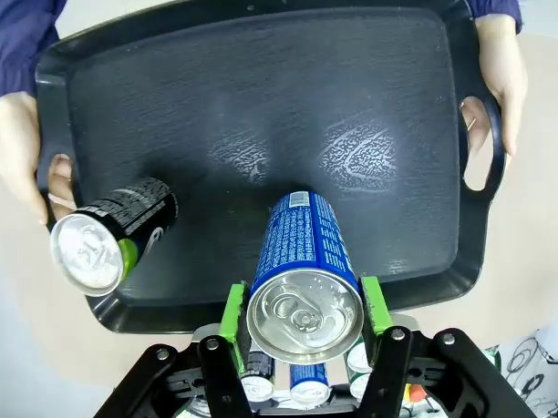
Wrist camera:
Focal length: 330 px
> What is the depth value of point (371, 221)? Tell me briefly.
28.4 cm, roughly.
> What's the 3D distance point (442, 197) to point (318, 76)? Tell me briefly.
Looks like 15.5 cm.
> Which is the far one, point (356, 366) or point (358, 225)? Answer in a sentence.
The farther one is point (356, 366).
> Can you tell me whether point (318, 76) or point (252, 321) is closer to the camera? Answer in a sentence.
That would be point (252, 321).
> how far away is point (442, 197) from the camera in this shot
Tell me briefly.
Around 27.8 cm.
